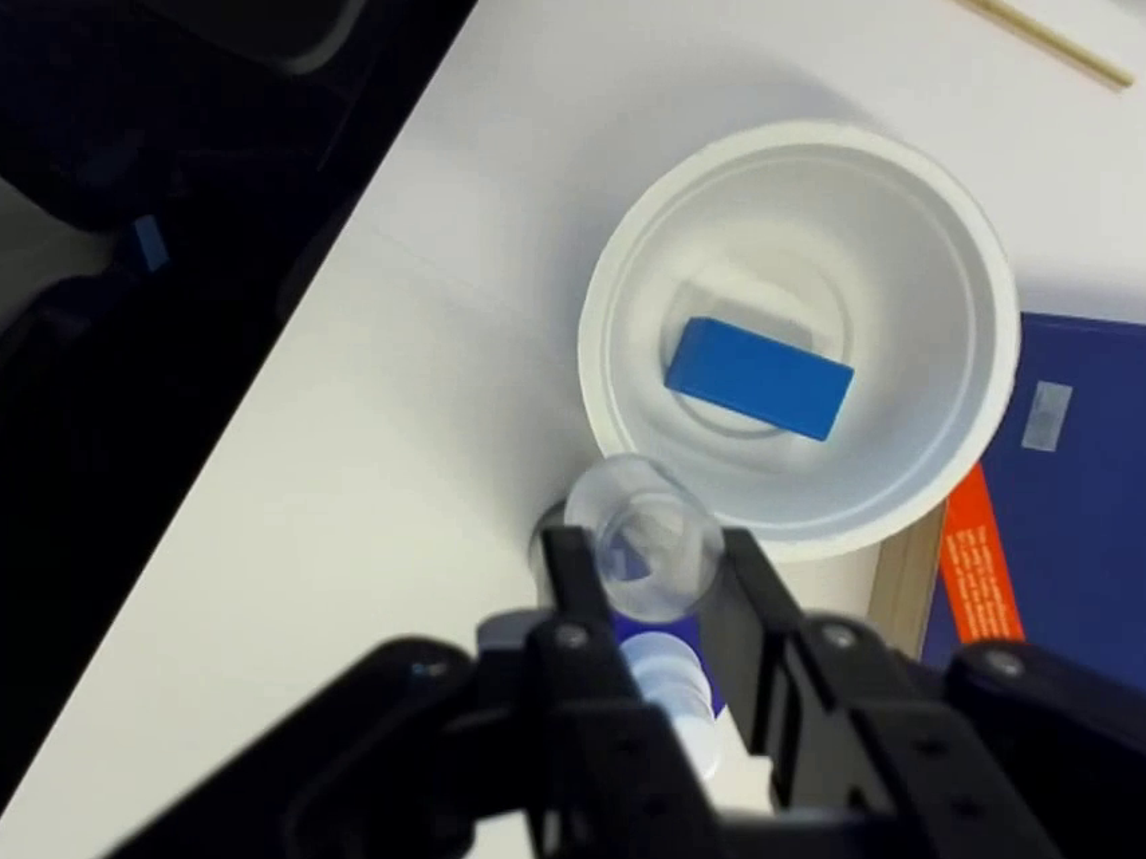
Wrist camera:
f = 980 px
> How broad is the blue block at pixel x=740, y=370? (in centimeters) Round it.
Just about 3 centimeters.
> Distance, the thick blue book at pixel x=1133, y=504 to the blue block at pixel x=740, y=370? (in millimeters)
roughly 160 millimeters
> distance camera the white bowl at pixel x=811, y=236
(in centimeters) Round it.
The camera is 39 centimeters from the white bowl at pixel x=811, y=236.
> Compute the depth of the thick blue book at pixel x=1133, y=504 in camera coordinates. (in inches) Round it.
Its depth is about 15 inches.
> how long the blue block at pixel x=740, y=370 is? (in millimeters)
I'd put the blue block at pixel x=740, y=370 at 64 millimeters.
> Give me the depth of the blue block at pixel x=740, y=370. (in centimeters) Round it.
Close to 37 centimeters.
